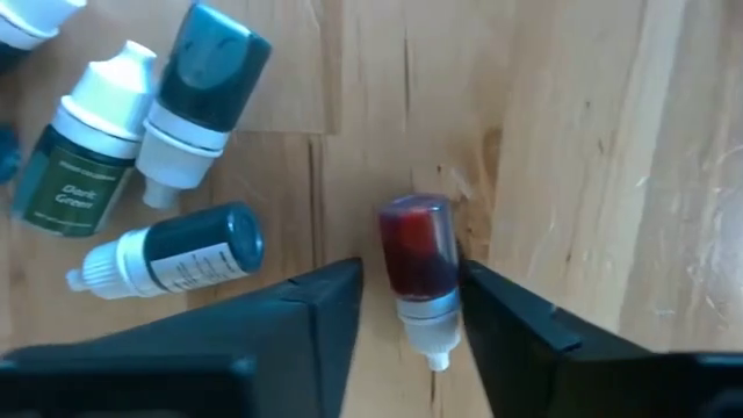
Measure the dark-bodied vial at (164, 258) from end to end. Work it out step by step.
Actual span ~ 5.2 cm
Endpoints: (68, 284), (260, 233)
Span in pixels = sqrt((260 - 68)**2 + (284 - 233)**2) = 199 px
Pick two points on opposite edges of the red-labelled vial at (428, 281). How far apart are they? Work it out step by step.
Actual span ~ 1.6 cm
Endpoints: (391, 287), (457, 278)
Span in pixels = sqrt((457 - 391)**2 + (287 - 278)**2) = 67 px
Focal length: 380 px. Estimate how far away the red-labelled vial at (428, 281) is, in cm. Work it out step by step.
Distance = focal length * actual span / span in pixels = 380 * 1.6 / 67 = 9.1 cm
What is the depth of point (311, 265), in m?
0.106
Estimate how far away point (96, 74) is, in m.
0.080
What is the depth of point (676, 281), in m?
0.112
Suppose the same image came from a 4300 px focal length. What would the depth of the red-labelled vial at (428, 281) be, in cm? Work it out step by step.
Distance = focal length * actual span / span in pixels = 4300 * 1.6 / 67 = 102.7 cm
